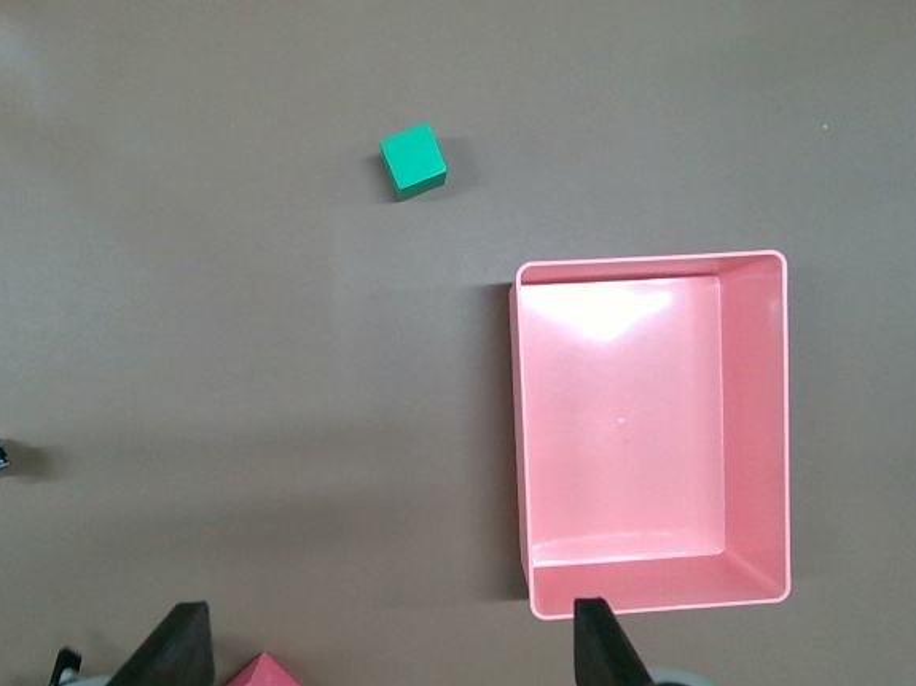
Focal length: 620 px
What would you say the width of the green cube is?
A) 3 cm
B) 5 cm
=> B)
